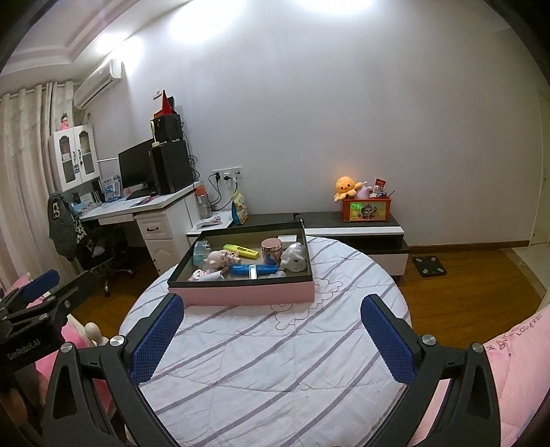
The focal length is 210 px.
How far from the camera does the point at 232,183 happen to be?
62.09 inches

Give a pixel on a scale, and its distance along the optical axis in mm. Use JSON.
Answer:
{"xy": [429, 265], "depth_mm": 1312}

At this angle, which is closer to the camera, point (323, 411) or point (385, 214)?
point (323, 411)

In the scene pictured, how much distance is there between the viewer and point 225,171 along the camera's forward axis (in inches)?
61.09

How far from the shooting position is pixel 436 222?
136.6cm

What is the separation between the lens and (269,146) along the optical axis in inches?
55.79

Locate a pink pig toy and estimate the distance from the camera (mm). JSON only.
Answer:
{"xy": [217, 258], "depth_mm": 446}

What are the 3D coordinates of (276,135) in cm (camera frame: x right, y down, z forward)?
(4.3, -70.0, 136.9)

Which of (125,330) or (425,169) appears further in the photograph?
(425,169)

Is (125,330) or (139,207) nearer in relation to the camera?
(125,330)

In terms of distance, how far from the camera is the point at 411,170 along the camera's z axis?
4.133 ft

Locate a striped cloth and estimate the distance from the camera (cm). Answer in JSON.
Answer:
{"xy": [271, 354], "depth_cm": 27.2}

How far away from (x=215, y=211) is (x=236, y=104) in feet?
2.864

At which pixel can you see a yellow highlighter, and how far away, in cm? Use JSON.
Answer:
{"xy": [241, 251], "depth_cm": 51.8}

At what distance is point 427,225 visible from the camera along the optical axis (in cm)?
139.6

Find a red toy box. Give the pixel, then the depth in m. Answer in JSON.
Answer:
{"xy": [366, 210], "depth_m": 1.267}

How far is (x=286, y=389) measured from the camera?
21.8 centimetres

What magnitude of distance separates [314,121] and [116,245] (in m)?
1.978

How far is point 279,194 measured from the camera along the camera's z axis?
156.1 centimetres

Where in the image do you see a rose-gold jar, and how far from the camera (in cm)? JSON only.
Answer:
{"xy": [271, 250], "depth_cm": 44.9}

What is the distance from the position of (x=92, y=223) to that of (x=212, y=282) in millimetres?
1954

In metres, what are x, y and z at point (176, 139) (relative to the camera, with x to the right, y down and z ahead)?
(-0.691, -0.707, 1.338)

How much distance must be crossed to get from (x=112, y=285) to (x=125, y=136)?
4.870 ft
